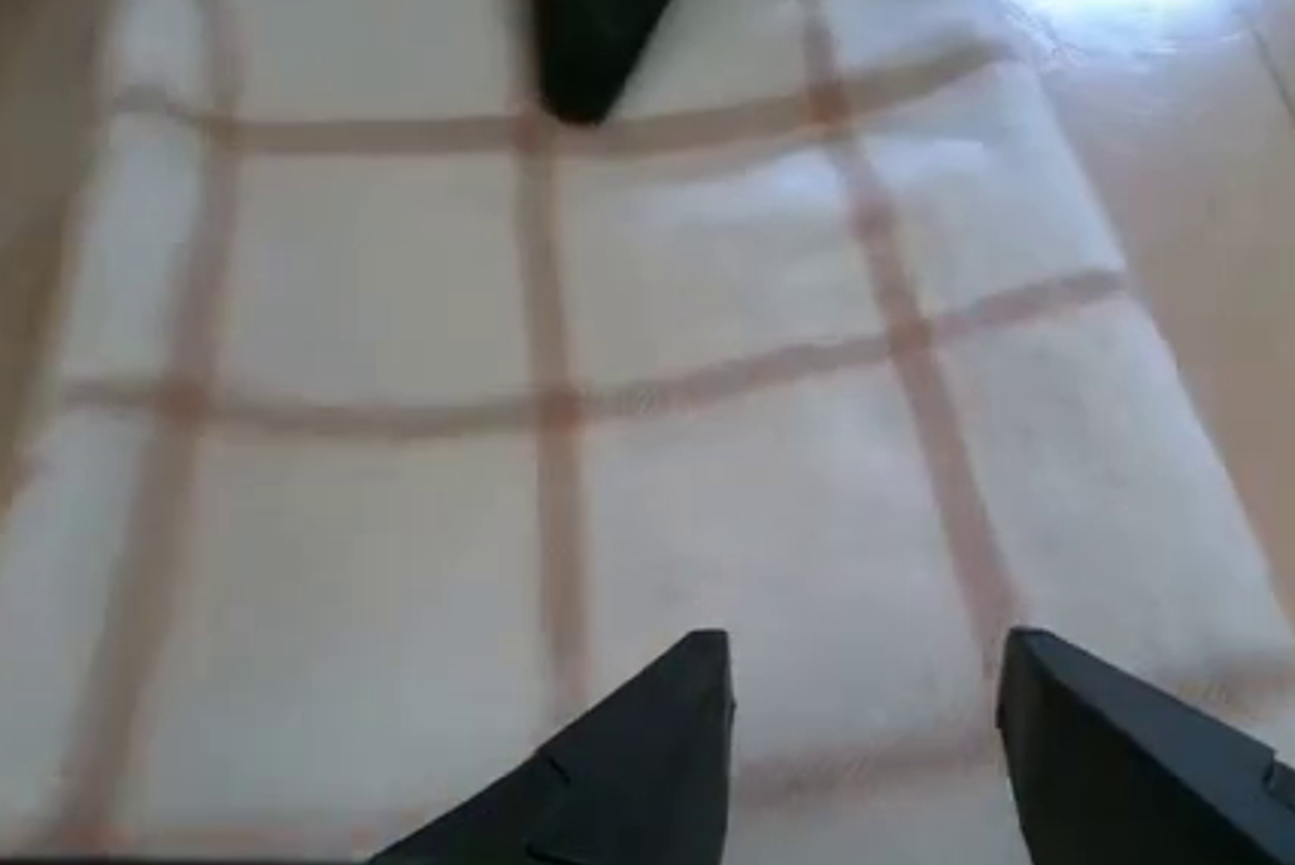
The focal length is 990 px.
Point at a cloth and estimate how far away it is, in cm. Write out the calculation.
Pixel: (529, 393)
Opposite edges: (64, 310), (1278, 607)
Size in pixels = sqrt((1278 - 64)**2 + (607 - 310)**2) = 1250 px
Physical size ~ 19.9 cm
Depth = focal length * physical size / size in pixels = 990 * 19.9 / 1250 = 15.8 cm
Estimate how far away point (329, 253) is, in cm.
17.8
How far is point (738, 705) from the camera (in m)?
0.130
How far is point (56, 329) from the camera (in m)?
0.169
